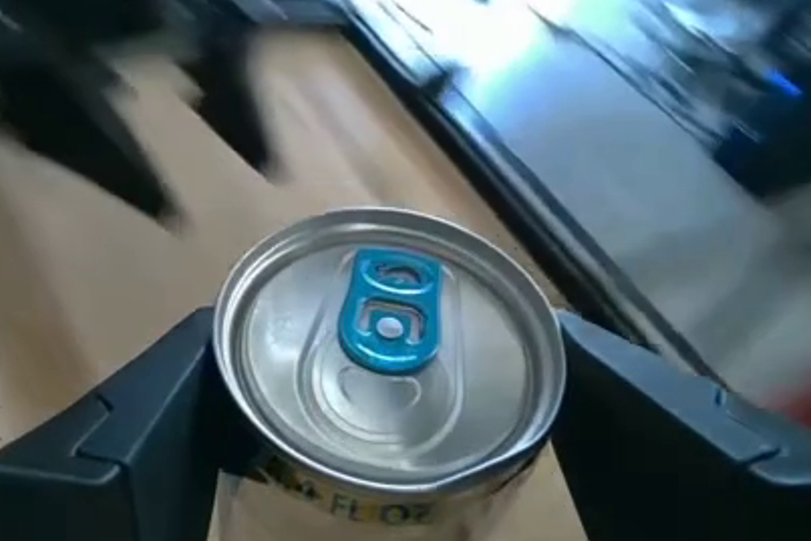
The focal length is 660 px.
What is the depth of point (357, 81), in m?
0.600
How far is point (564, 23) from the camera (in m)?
3.291
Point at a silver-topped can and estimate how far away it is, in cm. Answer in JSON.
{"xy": [389, 336], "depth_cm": 9.3}
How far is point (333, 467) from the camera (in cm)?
7.9
